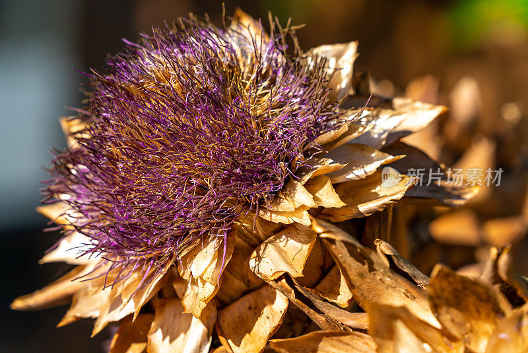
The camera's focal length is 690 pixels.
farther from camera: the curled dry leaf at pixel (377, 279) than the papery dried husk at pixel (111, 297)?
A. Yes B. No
B.
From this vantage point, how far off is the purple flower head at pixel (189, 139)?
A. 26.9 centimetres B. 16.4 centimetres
B.
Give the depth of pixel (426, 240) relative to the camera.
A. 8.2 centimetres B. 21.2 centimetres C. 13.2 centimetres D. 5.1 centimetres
B.
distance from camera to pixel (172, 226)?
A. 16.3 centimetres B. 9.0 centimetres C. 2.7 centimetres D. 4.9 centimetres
A.
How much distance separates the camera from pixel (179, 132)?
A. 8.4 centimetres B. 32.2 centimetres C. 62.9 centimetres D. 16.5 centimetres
D.
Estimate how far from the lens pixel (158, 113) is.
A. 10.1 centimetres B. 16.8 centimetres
B.
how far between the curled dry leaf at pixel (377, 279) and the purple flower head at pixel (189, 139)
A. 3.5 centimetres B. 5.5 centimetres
B.
